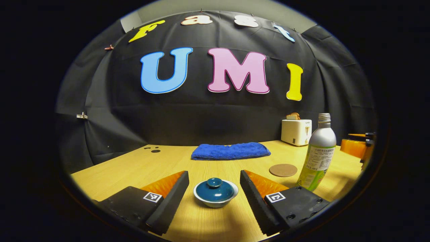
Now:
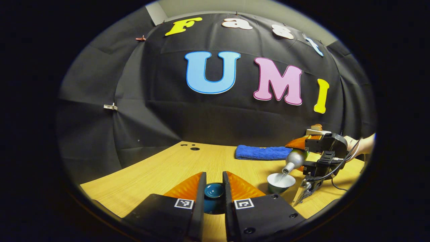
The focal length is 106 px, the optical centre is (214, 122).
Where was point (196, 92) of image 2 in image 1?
[149, 93]
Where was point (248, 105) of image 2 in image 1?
[205, 99]
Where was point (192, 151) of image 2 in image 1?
[152, 153]
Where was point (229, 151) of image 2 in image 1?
[189, 152]
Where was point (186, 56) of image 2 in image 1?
[141, 59]
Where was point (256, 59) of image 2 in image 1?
[210, 50]
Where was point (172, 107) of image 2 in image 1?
[132, 111]
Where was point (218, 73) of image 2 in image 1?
[170, 71]
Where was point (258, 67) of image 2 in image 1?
[212, 58]
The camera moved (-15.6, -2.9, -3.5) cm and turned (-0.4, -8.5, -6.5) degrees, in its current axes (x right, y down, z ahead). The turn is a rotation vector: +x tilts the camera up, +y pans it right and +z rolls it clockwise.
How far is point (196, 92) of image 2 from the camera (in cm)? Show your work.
In image 1: (149, 93)
Lens distortion: too large to triangulate
Estimated depth ≈ 58.8 cm
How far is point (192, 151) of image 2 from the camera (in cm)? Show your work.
In image 1: (152, 153)
Lens distortion: too large to triangulate
Estimated depth ≈ 55.2 cm
